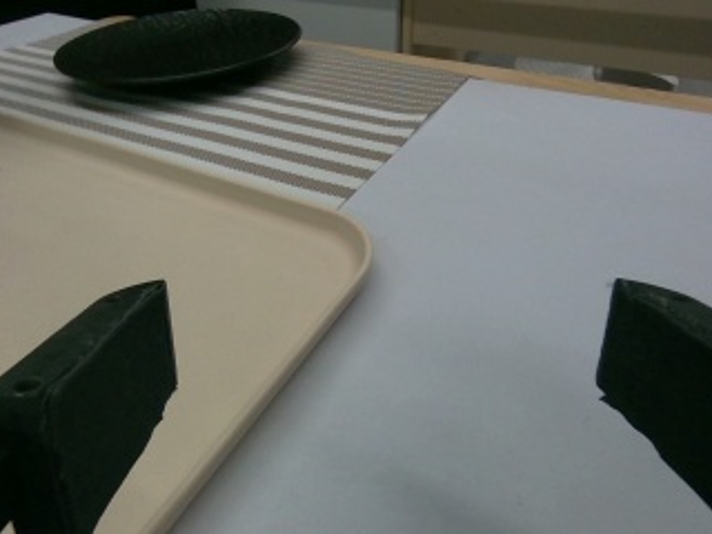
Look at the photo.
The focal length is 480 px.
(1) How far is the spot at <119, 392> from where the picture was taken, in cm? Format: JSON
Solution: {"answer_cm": 7.1}
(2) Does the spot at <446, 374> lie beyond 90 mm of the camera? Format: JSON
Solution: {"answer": true}
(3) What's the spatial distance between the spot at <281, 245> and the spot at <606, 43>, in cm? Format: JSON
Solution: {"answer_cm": 128.8}
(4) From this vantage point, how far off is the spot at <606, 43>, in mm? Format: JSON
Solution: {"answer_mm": 1195}
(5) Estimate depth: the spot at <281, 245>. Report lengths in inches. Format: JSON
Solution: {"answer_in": 8.8}
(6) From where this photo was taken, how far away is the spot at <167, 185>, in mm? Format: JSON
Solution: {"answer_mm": 262}
